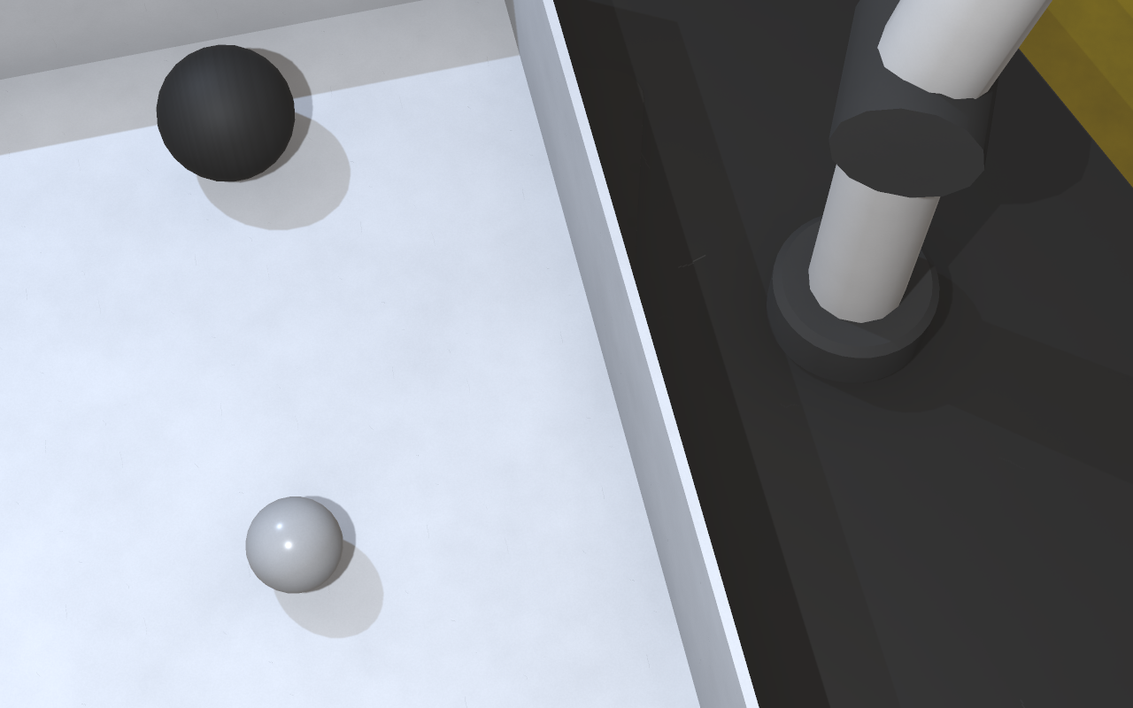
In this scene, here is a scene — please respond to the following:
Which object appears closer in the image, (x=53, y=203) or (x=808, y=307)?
(x=808, y=307)

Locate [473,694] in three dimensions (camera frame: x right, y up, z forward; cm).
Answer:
(-4.1, -15.0, 80.2)

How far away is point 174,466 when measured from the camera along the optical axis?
848 mm

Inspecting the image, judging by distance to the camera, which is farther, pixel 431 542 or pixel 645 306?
pixel 645 306

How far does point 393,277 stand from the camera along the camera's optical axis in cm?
89.3

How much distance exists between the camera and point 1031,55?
2.091 meters

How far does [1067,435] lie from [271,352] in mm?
381

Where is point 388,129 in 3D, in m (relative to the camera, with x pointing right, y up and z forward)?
(-0.091, 0.114, 0.931)

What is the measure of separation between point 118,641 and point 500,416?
0.201 m

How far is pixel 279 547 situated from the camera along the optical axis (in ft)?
2.585

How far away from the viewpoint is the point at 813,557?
2.737 feet

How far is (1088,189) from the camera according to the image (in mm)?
922

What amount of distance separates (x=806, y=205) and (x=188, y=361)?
1.031ft

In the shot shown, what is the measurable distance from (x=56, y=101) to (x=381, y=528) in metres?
0.293

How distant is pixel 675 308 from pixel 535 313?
68 mm

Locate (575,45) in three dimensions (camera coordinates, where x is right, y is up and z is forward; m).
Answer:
(0.005, 0.162, 0.958)

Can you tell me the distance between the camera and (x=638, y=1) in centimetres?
97.1

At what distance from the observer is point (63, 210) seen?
908 millimetres

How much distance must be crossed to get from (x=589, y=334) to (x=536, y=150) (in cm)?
10.8

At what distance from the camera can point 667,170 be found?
0.925m
